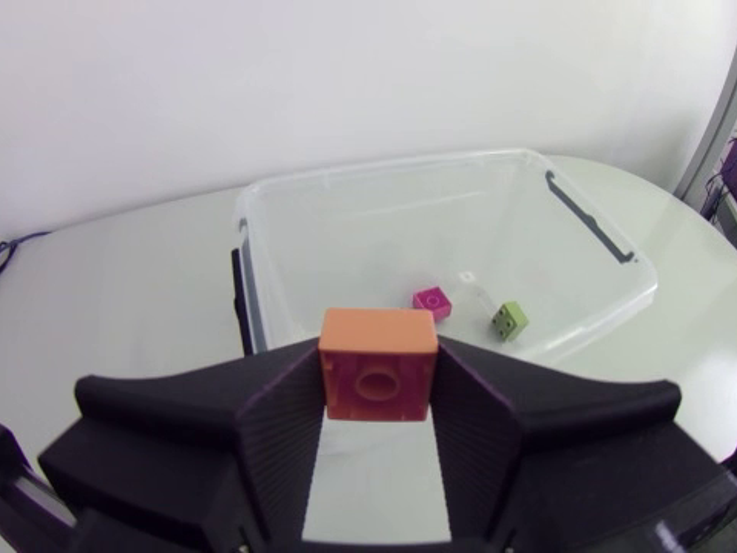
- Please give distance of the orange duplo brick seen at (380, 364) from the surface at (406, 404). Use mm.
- 18 mm
